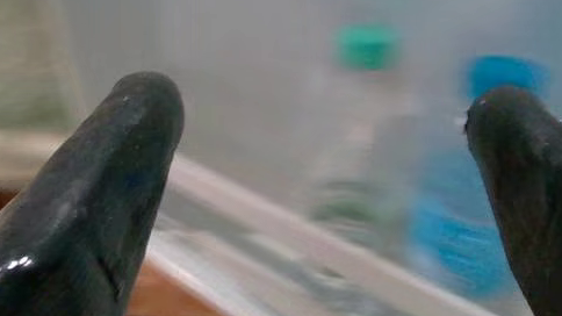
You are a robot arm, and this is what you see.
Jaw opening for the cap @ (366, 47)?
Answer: 32 millimeters
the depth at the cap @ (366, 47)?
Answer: 243 millimeters
